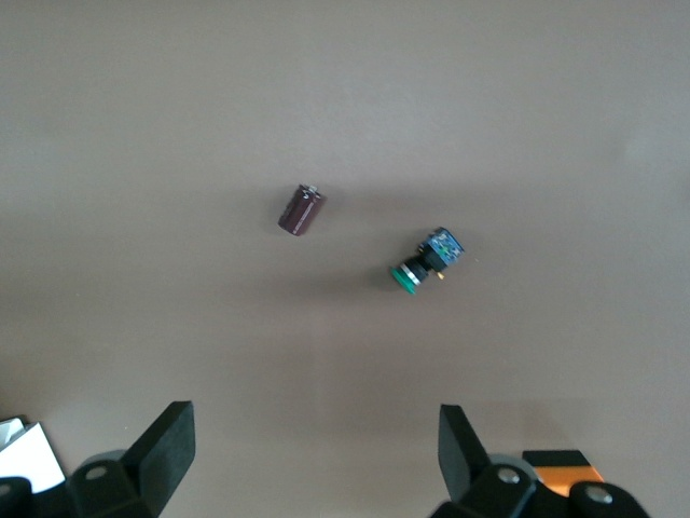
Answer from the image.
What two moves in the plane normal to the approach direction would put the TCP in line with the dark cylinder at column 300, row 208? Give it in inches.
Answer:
left 1.5 inches / up 3.2 inches
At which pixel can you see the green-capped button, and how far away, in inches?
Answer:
column 426, row 262, 18.4 inches
